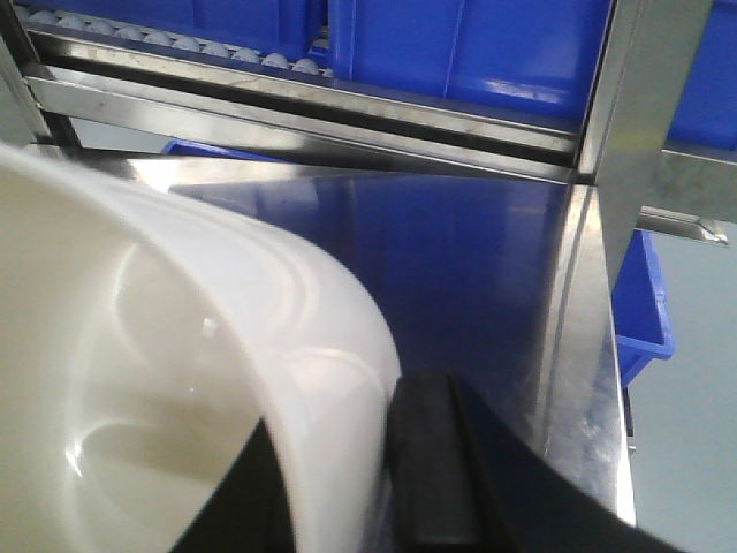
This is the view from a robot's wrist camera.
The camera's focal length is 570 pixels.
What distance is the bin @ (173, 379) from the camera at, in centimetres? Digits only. 17.0
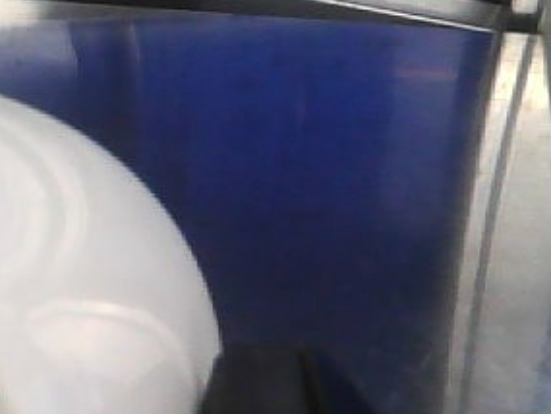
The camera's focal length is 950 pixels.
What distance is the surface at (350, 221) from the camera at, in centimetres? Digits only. 43.5
